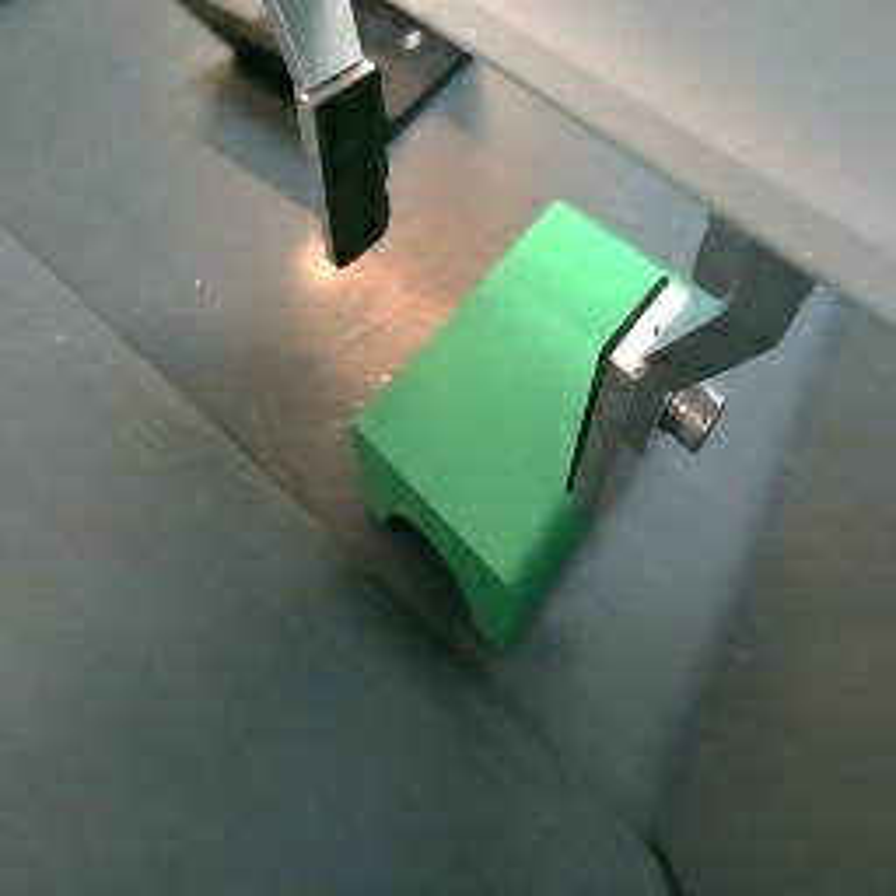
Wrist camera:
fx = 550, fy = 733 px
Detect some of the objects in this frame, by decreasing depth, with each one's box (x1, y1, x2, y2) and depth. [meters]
black metal bracket: [178, 0, 469, 140], 0.292 m
green arch block: [354, 203, 665, 648], 0.150 m

